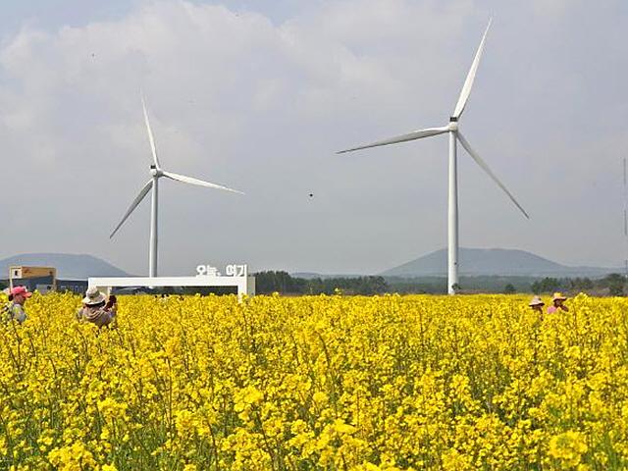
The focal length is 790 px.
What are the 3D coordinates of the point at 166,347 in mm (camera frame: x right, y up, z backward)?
(-1295, -985, -6941)

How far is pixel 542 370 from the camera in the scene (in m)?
7.41

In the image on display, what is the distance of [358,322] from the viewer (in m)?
11.6

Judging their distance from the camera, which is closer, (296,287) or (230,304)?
(230,304)

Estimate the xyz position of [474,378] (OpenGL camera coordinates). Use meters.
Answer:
(1.77, -1.58, -8.74)

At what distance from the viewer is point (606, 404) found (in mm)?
5359

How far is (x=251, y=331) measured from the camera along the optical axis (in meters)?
11.6

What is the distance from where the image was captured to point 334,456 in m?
3.48

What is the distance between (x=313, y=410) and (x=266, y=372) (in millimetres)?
2354

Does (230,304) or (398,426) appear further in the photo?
(230,304)

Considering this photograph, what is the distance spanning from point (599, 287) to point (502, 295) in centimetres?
2528

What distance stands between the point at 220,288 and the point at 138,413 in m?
41.5

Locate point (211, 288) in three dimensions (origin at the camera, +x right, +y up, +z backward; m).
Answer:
(-6.35, -3.31, -49.00)

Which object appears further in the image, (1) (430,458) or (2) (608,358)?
(2) (608,358)

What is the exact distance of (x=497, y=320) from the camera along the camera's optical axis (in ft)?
36.3

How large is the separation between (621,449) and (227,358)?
4790 mm

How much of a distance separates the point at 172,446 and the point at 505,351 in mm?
4504

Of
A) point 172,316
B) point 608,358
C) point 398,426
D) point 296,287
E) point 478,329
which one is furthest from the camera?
point 296,287

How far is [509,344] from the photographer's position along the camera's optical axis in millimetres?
8938

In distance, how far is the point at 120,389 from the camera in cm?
643

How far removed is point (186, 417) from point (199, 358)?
3.68 metres

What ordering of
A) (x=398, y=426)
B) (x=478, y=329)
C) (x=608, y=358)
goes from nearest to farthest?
(x=398, y=426), (x=608, y=358), (x=478, y=329)

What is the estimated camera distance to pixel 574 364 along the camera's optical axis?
22.6 feet
